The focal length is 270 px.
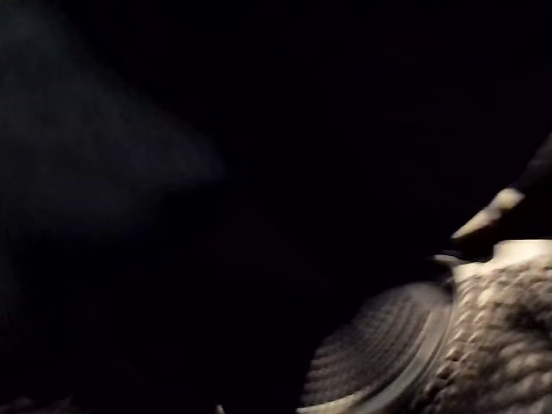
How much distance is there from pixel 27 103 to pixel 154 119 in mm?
27

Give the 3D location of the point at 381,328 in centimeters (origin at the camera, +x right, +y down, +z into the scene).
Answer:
(2.0, 2.2, 5.5)

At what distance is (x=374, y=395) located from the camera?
5.6 cm

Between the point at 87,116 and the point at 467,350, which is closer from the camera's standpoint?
the point at 467,350

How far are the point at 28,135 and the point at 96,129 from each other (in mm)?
14

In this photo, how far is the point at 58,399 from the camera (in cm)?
6.4

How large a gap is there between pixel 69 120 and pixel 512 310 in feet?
0.331

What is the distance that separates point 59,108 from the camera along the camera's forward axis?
0.064m

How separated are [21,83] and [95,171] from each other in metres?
0.024

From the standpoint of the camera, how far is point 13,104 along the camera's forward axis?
6.0cm

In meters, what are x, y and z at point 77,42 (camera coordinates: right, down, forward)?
(-0.049, -0.043, 0.064)

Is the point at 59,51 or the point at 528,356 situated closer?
the point at 528,356

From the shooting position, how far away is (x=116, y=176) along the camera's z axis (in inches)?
2.79

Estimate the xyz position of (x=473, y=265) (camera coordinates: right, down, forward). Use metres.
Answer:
(0.037, 0.008, 0.051)

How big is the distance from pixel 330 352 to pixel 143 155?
7.0 centimetres

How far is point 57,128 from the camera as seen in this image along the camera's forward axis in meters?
0.064

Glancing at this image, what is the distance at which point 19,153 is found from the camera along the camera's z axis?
61 mm

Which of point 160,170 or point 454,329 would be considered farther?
point 160,170

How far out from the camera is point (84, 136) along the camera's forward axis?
0.221 ft

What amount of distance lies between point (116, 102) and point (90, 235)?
35 millimetres

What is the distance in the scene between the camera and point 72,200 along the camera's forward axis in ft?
0.221
